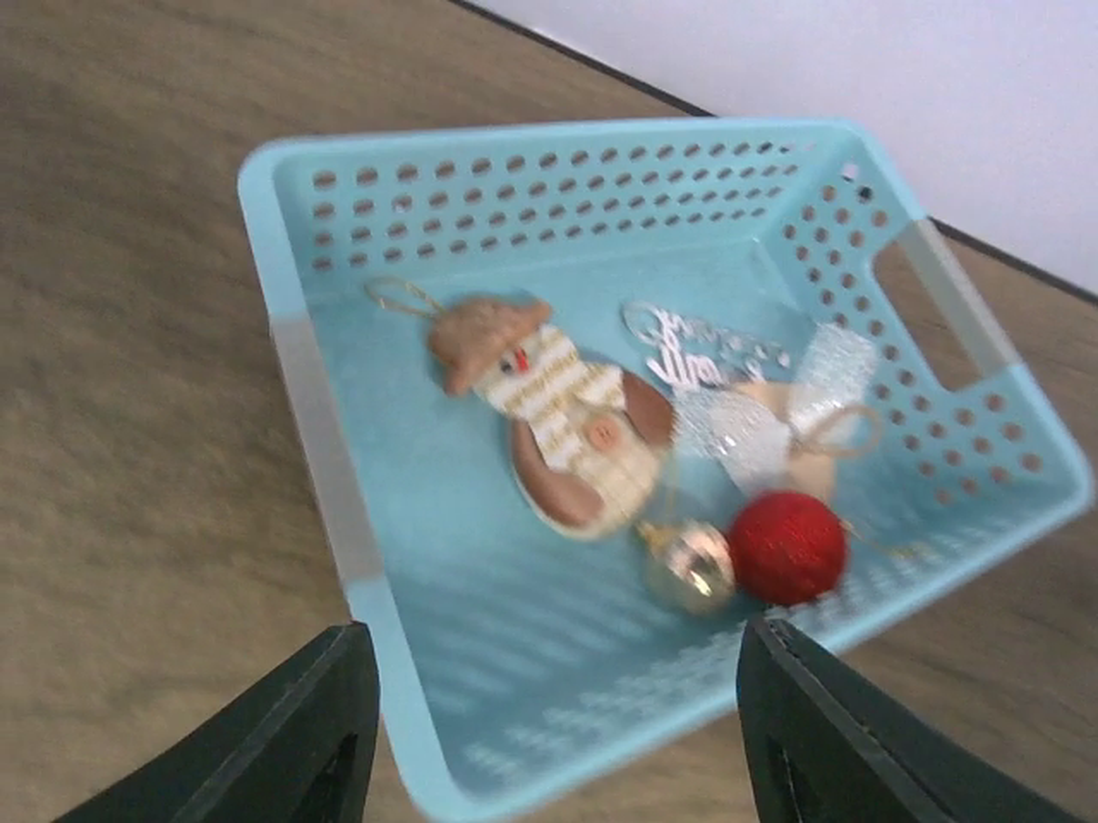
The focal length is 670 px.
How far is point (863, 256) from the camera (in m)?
0.340
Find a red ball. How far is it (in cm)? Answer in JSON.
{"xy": [786, 540], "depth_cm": 26.6}
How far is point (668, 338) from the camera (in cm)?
34.2
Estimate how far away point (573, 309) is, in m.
0.331
